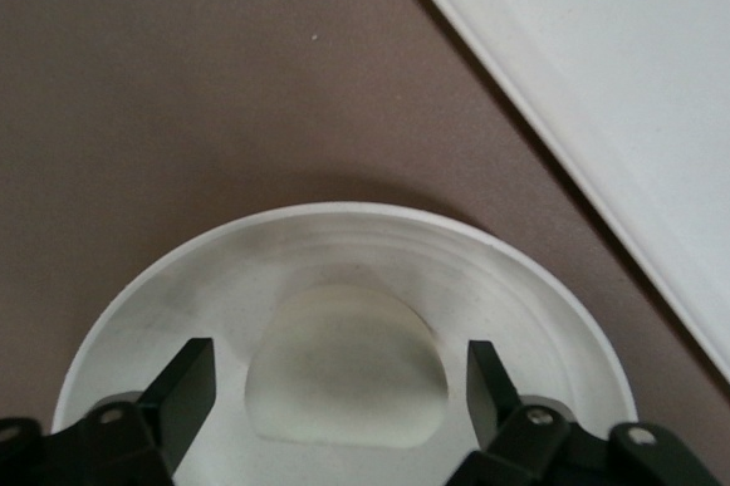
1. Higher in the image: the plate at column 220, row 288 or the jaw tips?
The plate at column 220, row 288 is higher in the image.
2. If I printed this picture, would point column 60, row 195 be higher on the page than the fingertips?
Yes.
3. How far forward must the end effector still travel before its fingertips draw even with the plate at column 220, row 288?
Around 0.006 m forward.
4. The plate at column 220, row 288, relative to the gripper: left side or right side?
Easy: left.
